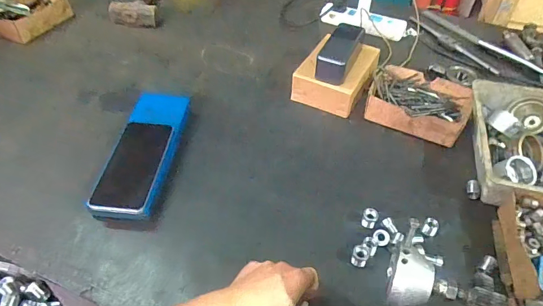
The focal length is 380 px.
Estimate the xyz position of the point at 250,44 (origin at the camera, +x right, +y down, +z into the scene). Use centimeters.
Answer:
(-4.7, -24.9, 86.9)

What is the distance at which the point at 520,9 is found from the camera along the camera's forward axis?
1.859 metres

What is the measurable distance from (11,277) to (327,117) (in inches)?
21.29

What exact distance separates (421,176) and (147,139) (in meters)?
0.438

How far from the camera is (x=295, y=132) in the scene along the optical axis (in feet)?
2.170

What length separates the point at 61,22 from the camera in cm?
93.4

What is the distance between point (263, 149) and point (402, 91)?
298 mm

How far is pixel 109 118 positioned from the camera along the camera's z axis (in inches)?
26.79

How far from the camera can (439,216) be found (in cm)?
55.7

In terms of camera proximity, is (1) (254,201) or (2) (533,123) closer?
(1) (254,201)

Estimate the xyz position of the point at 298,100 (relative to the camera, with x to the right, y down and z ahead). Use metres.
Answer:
(0.052, -0.101, 0.724)

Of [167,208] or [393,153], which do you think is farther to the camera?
[393,153]

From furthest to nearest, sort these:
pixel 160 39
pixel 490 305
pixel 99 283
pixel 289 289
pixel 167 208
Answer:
pixel 160 39 → pixel 167 208 → pixel 99 283 → pixel 289 289 → pixel 490 305

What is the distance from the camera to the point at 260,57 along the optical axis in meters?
0.839

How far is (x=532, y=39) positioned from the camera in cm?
87.5

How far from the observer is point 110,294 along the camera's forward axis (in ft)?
1.524

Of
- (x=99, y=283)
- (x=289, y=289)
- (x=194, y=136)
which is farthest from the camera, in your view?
(x=194, y=136)

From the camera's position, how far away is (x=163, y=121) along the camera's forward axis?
1.977ft

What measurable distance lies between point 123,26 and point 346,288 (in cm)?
79.0

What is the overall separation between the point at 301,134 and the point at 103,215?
33.7 cm

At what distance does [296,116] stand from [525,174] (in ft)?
1.215

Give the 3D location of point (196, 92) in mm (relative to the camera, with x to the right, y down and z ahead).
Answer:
(-149, -120, 753)
